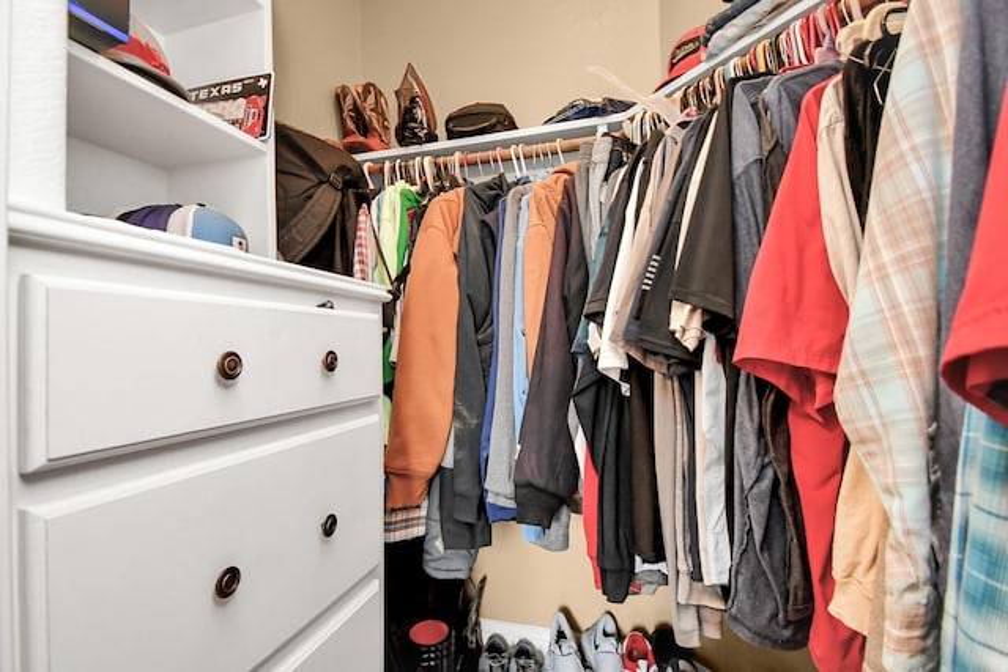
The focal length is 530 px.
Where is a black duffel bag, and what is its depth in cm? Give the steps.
Location: (479, 120)
Endpoints: (444, 125), (512, 117)
Size in the image = √((512 - 444)² + (125 - 117)²) = 68 px
True size ≈ 22.5 cm
Distance from the camera = focal length × true size / size in the image = 530 × 22.5 / 68 = 175.4 cm
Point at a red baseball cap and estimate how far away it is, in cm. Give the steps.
Location: (145, 59)
Endpoints: (129, 18), (186, 99)
Size in the image = √((186 - 129)² + (99 - 18)²) = 99 px
True size ≈ 19.2 cm
Distance from the camera = focal length × true size / size in the image = 530 × 19.2 / 99 = 102.8 cm
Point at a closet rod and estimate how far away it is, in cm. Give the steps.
Location: (498, 153)
Endpoints: (364, 167), (594, 139)
Size in the image = √((594 - 364)² + (167 - 139)²) = 232 px
True size ≈ 71.0 cm
Distance from the camera = focal length × true size / size in the image = 530 × 71.0 / 232 = 162.2 cm
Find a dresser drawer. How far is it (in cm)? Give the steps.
Location: (174, 364)
Endpoints: (19, 373), (378, 351)
Size in the image = √((378 - 19)² + (373 - 351)²) = 360 px
True size ≈ 48.6 cm
Distance from the camera = focal length × true size / size in the image = 530 × 48.6 / 360 = 71.5 cm
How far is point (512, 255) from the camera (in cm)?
133.9
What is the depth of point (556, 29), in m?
2.00
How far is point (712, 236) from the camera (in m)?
0.89
